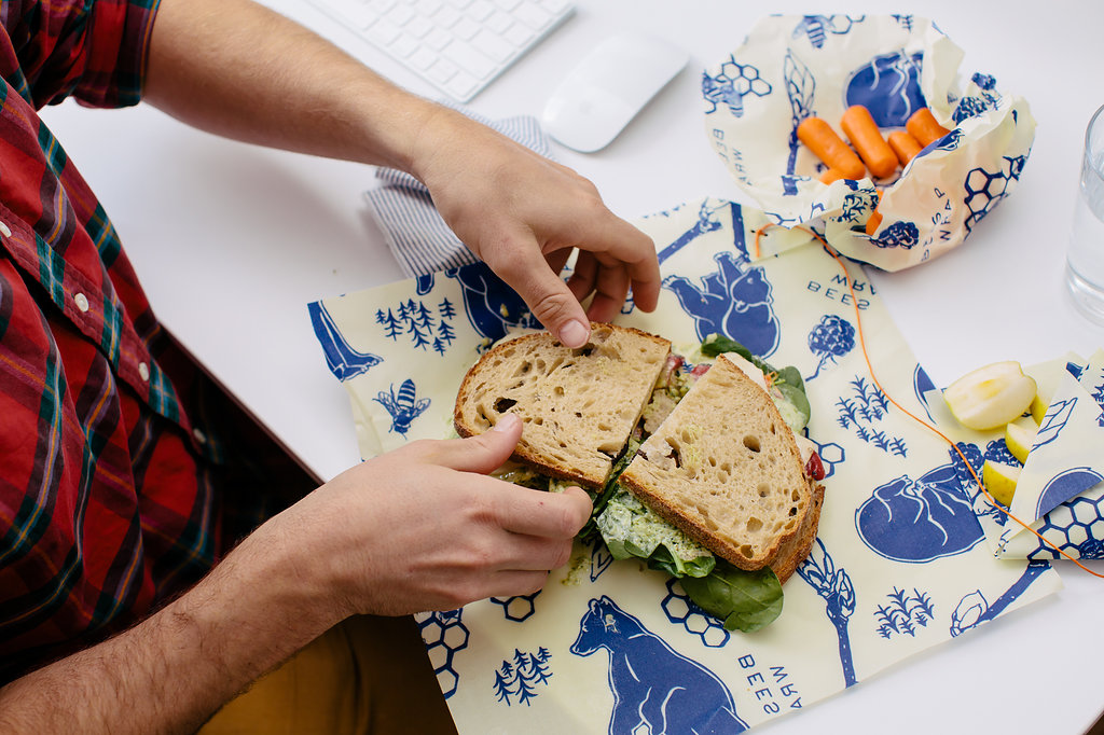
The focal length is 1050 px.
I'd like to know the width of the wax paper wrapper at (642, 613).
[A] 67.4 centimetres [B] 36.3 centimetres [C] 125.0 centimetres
[B]
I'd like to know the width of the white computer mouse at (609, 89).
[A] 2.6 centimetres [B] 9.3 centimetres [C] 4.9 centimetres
[C]
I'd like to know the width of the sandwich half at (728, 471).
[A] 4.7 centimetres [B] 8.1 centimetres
[B]
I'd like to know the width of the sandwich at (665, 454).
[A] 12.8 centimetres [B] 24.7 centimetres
[A]
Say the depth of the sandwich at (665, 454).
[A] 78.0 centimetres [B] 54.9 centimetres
[B]
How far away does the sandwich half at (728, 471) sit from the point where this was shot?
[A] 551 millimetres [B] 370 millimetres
[A]
